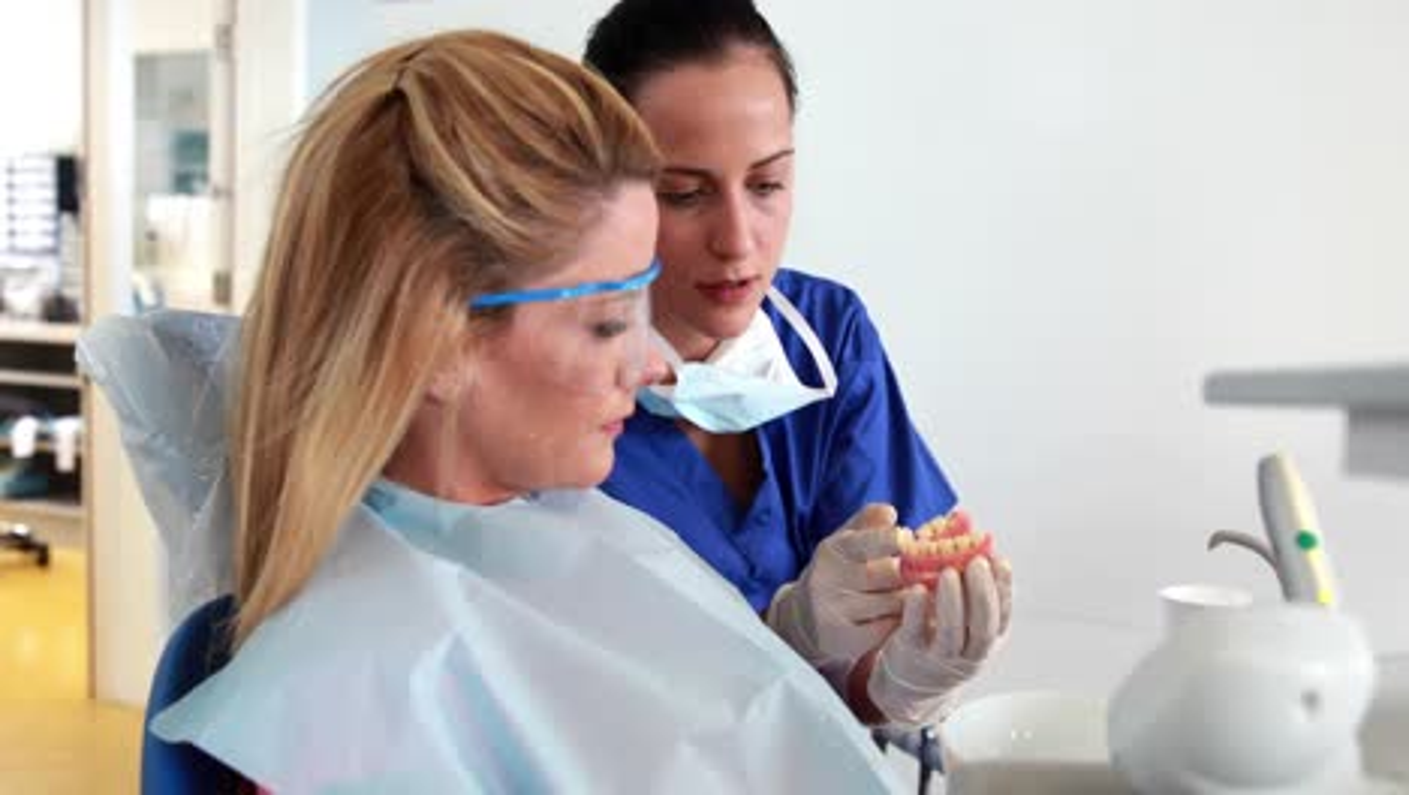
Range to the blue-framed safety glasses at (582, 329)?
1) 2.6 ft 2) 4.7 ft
2) 4.7 ft
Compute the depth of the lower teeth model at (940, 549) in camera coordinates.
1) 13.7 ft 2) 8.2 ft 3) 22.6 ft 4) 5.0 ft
4) 5.0 ft
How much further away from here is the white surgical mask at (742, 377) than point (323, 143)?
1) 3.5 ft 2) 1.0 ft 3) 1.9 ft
2) 1.0 ft
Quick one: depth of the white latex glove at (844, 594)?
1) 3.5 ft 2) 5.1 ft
2) 5.1 ft
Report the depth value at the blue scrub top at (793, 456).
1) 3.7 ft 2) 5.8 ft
2) 5.8 ft
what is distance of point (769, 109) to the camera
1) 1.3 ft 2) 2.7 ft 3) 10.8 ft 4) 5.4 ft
4) 5.4 ft
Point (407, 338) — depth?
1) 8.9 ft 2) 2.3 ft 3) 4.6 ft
3) 4.6 ft
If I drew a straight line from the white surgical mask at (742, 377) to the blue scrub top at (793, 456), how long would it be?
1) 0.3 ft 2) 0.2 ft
1) 0.3 ft
